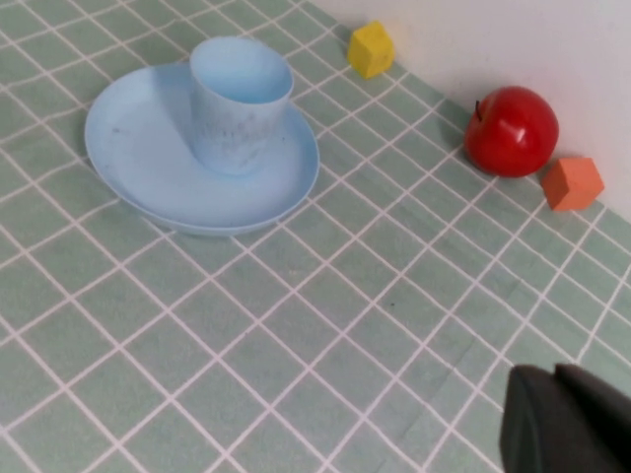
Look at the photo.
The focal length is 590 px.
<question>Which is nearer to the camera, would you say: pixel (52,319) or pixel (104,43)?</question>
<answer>pixel (52,319)</answer>
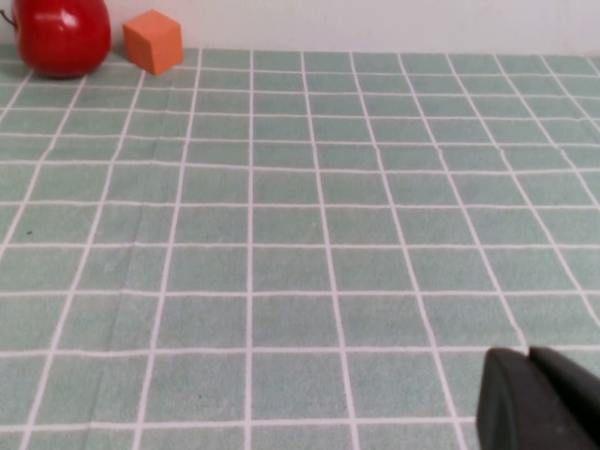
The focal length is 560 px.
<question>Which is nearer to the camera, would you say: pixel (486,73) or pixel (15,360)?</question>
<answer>pixel (15,360)</answer>
